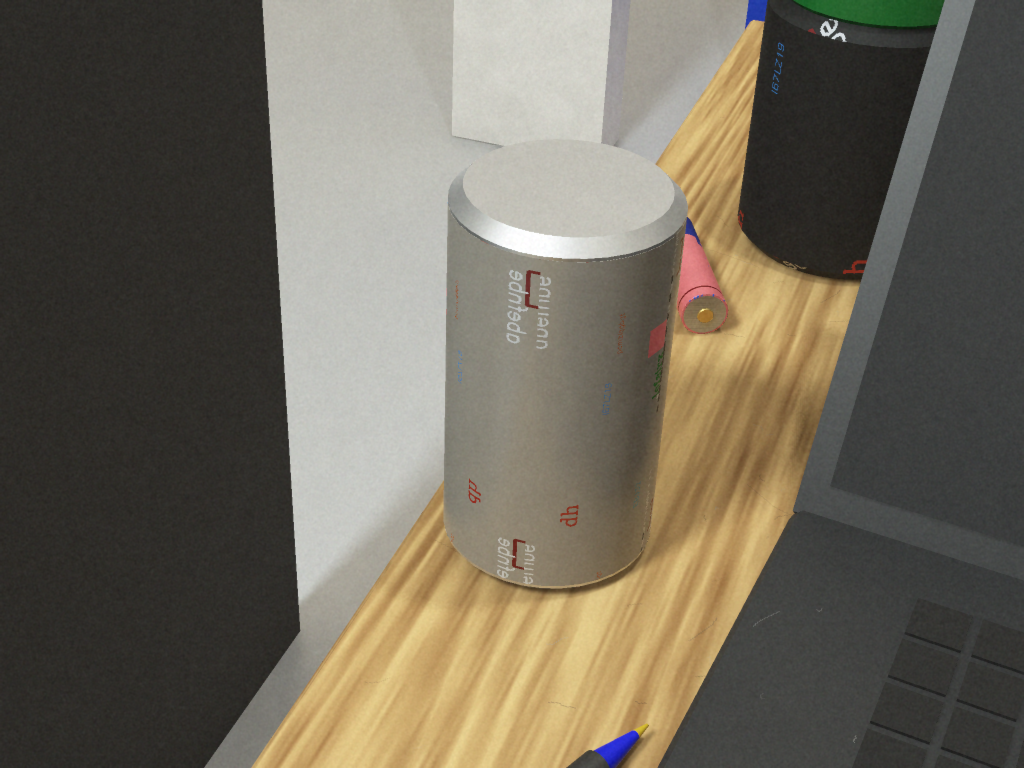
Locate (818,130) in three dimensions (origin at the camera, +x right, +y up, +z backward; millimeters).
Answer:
(118, 98, -577)

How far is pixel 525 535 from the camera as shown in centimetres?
43.9

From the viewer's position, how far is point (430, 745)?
1.322ft

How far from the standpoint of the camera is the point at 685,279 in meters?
0.58

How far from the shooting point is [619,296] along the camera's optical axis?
15.53 inches

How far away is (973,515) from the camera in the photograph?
454 mm

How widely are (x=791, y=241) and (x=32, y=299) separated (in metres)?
0.42

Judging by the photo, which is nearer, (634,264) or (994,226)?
(634,264)

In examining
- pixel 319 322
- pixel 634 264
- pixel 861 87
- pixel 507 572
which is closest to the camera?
pixel 634 264

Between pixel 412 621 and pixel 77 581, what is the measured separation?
1.760 feet

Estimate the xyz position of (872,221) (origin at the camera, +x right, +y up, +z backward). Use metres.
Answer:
(0.143, 0.064, -0.593)

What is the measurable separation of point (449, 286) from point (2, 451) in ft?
1.56

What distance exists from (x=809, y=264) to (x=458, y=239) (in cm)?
24.7

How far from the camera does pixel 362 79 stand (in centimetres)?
225.9

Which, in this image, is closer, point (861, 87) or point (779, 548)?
point (779, 548)

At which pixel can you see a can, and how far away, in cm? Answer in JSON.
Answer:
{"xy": [557, 357], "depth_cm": 40.2}

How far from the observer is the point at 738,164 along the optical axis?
0.70m

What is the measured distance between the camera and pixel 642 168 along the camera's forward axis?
16.52 inches
